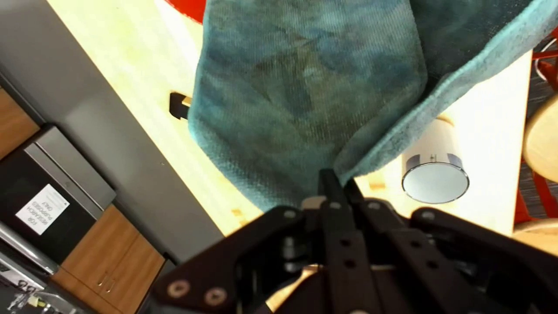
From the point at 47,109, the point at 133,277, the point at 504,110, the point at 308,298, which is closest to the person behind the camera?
the point at 308,298

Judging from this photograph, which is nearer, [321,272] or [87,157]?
[321,272]

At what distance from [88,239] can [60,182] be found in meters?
0.495

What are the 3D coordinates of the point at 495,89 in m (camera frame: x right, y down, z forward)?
(0.256, -0.081, 0.380)

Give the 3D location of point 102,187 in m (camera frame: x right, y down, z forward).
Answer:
(-1.420, 0.247, 2.563)

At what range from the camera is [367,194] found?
568 mm

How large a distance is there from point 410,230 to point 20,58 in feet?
8.416

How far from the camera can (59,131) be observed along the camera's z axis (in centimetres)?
229.8

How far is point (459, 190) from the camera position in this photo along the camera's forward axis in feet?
1.238

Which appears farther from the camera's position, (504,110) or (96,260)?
(96,260)

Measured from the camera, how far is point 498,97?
0.385 meters

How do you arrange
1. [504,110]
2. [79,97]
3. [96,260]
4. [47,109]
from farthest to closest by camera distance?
[96,260]
[47,109]
[79,97]
[504,110]

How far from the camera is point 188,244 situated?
119.88 inches

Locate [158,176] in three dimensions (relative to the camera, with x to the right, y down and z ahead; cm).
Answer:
(-91.7, 15.1, 243.3)

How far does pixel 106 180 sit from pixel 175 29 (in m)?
2.567

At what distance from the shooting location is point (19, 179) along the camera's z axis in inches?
79.82

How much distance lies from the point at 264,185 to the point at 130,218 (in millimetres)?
3173

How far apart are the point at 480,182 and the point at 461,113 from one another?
0.446 feet

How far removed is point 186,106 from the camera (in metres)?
0.509

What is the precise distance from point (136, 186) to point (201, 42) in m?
2.439

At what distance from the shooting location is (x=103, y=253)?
255.8 cm

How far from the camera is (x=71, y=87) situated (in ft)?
6.664

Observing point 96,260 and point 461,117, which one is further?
point 96,260
